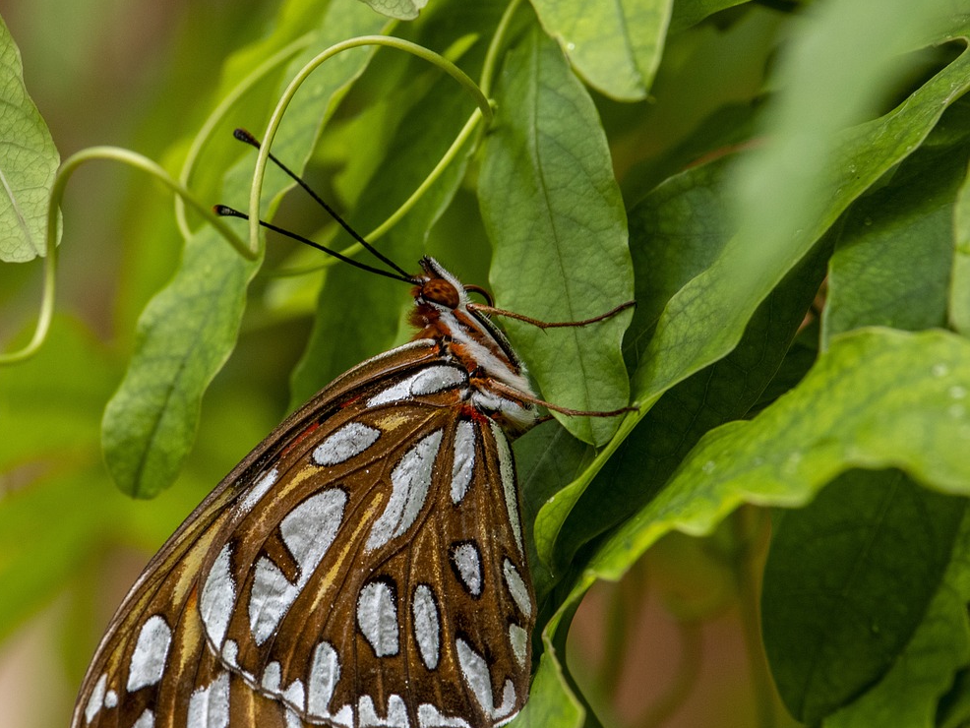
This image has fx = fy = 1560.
Query: The point at x=290, y=520 vs the point at x=929, y=679, which is nearer the lens?
Result: point at x=929, y=679
Query: How distant is the green leaf near x=212, y=294 from the butterfly near x=336, y=574? I need it in cm. Number only.
Result: 2.0
Query: Length of the straight line joining the point at x=516, y=405 and the point at x=203, y=309? I need it in cm. Number only.
Result: 2.1
Query: Work out how far the green leaf near x=212, y=294 is from the camera's viewpoint. I need it in cm. Number only.
Result: 10.1
Query: Find the depth of the point at x=203, y=309. I need it in cm. Number only.
Result: 10.1
